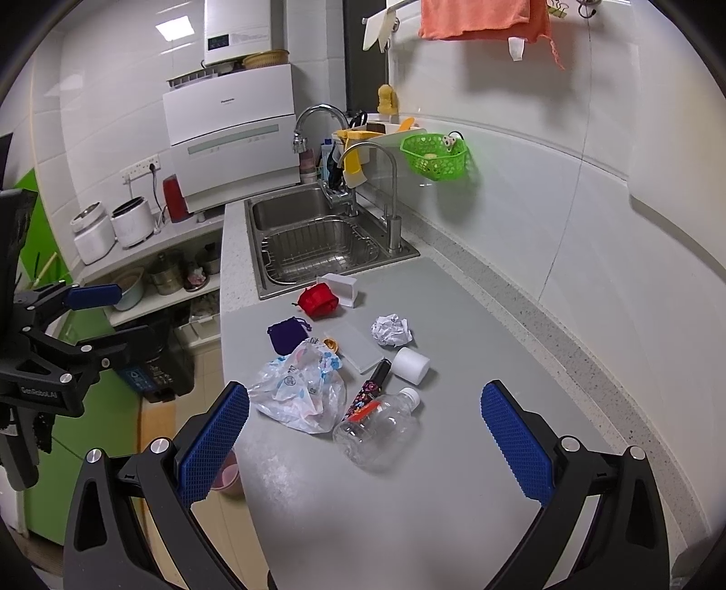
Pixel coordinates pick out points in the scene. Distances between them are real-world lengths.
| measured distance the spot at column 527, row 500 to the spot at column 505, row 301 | 376 millimeters |
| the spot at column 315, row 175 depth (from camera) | 1202 millimeters |
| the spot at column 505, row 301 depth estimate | 512 millimeters |
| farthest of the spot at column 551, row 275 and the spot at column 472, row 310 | the spot at column 472, row 310 |
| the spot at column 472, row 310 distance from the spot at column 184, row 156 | 1167 millimeters |
